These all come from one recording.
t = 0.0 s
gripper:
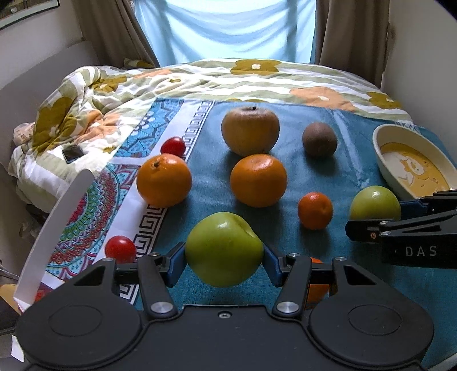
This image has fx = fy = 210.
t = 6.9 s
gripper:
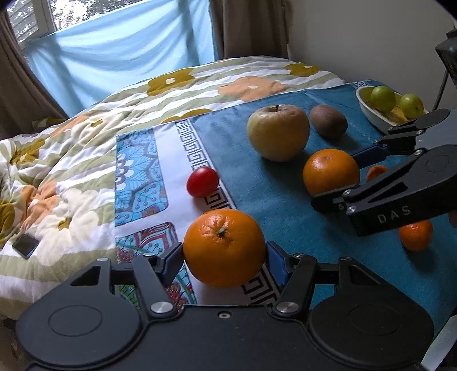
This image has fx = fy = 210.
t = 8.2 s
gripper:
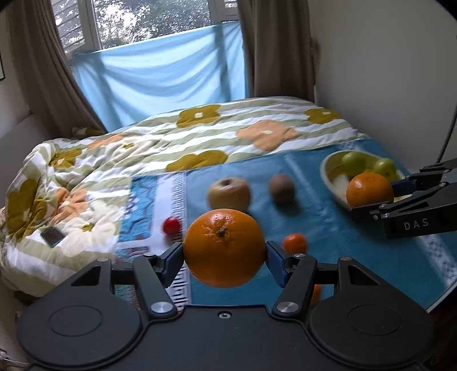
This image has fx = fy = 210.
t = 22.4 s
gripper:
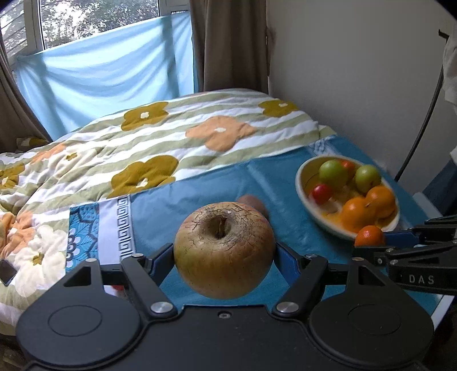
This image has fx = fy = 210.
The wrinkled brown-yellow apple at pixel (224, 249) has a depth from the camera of 0.12 m.
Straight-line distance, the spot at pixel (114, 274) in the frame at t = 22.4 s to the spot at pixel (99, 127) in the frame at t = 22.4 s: 1.16 m.
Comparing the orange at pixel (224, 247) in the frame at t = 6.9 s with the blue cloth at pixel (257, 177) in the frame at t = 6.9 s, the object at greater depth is the blue cloth.
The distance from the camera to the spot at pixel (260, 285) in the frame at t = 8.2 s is 0.26 m.
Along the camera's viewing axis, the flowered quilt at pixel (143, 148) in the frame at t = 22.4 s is 0.80 m out.
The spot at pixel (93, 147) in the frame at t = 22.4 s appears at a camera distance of 0.84 m.
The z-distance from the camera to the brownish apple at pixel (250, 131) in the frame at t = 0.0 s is 0.23 m.
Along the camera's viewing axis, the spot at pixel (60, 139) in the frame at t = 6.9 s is 0.73 m out.
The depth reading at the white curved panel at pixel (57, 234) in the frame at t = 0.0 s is 0.19 m.
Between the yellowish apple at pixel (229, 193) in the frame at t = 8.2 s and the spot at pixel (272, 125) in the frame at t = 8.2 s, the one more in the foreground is the yellowish apple at pixel (229, 193) in the frame at t = 8.2 s.
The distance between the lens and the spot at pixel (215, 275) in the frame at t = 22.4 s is 0.11 m.
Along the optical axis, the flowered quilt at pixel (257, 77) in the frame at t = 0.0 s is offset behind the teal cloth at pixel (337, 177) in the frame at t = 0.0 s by 0.67 m.
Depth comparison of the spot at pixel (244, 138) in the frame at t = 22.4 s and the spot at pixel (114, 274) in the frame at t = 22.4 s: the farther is the spot at pixel (244, 138) in the frame at t = 22.4 s.
